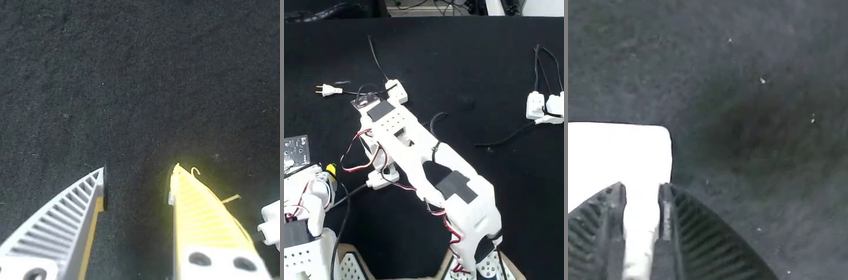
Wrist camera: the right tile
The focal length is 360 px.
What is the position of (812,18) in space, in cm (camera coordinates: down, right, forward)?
(-3.5, 3.0, 11.1)

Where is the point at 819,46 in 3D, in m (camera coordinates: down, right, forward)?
(-0.028, 0.033, 0.116)

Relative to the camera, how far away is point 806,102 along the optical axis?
0.128m

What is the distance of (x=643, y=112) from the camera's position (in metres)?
0.125

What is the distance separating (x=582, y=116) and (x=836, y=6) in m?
0.087

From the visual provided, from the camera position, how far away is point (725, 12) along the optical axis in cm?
10.8

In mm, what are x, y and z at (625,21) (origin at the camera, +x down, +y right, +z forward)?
(-35, -24, 106)

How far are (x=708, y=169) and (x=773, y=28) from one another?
57mm

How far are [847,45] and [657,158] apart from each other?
0.232 ft

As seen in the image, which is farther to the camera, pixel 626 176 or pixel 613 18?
pixel 626 176

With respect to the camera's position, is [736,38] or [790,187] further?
[790,187]

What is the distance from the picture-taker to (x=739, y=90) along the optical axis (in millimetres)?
123

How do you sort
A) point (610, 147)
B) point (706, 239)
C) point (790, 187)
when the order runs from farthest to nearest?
point (790, 187) > point (610, 147) > point (706, 239)

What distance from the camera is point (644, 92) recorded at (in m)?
0.121

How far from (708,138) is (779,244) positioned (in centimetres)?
6.8

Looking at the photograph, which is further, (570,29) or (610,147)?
(610,147)

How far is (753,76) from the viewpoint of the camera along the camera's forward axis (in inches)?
4.74

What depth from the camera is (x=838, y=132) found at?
5.34 inches

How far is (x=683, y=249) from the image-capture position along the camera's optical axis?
98mm

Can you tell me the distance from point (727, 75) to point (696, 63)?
0.011m

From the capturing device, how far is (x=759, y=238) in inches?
6.57

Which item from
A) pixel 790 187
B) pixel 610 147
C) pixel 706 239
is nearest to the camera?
pixel 706 239
